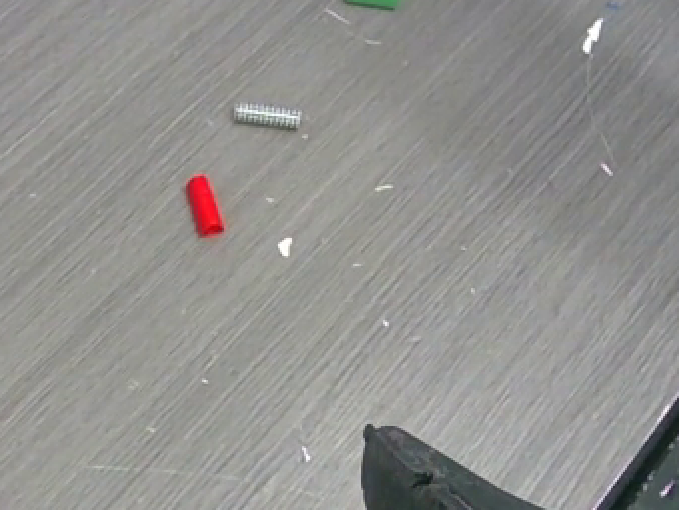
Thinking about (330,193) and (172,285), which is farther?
(330,193)

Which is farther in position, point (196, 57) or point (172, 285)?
point (196, 57)

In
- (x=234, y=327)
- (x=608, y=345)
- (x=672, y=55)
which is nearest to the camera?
(x=234, y=327)

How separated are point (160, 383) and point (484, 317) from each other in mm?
164

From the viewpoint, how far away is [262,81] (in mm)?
485

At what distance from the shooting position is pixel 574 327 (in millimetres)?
457

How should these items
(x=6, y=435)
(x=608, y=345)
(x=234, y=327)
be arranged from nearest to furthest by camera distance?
(x=6, y=435)
(x=234, y=327)
(x=608, y=345)

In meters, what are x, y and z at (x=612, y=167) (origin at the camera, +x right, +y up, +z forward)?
(0.143, 0.046, 0.507)

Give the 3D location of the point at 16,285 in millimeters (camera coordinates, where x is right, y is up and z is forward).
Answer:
(-157, -14, 401)

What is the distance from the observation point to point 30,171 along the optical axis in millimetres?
430

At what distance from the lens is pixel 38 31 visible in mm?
469

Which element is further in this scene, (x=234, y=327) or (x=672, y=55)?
(x=672, y=55)

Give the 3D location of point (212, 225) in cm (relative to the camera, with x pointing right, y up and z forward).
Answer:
(-6.4, 1.5, 43.0)

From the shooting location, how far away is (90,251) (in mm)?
418

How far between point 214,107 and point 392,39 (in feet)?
0.37

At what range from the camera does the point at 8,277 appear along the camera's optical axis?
401mm

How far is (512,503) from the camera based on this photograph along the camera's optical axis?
0.11 metres

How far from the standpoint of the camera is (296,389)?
410 mm

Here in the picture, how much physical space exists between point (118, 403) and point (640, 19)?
382mm

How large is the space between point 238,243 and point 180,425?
9.9 centimetres

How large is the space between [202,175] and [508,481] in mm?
212

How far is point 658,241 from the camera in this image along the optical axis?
49.1 cm

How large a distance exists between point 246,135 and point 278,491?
19.0 cm
